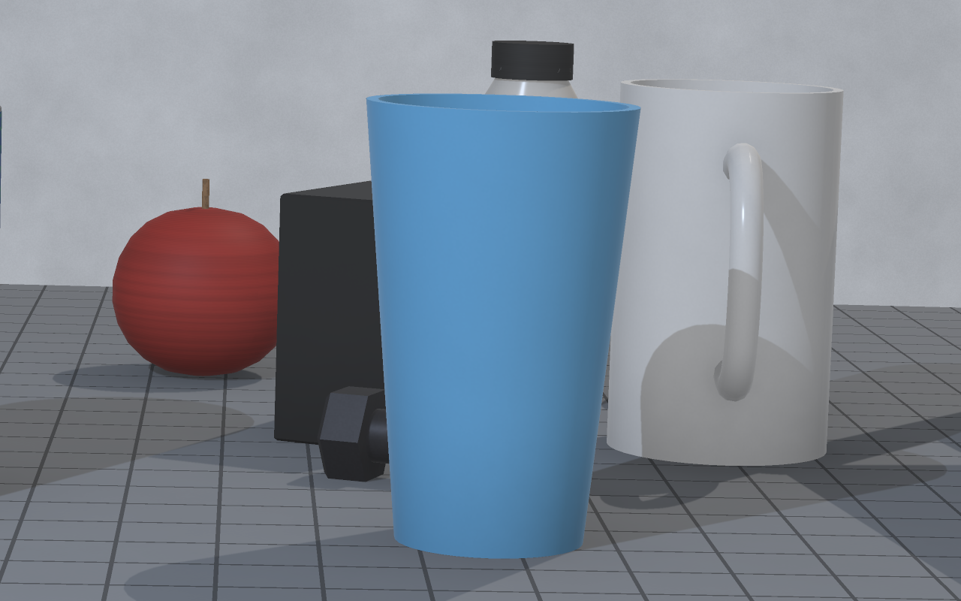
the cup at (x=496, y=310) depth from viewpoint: 79.0 cm
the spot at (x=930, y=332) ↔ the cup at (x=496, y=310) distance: 52.3 cm
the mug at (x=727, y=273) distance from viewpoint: 94.5 cm
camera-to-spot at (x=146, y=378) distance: 108.7 cm
